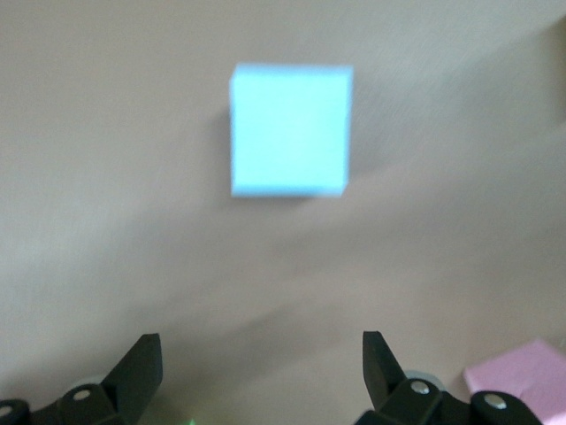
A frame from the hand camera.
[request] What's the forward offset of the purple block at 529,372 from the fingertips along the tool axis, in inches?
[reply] approx. 2.5 inches
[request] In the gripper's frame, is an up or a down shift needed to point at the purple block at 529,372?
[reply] down
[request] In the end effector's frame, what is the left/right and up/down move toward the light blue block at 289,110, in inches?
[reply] right: 0.5 inches and up: 4.4 inches
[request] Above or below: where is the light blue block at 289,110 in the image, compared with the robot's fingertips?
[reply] above
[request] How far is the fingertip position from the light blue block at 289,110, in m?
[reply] approx. 0.114 metres
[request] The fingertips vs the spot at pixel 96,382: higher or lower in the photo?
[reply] higher
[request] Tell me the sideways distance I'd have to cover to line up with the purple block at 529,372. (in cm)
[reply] right: 18.0 centimetres
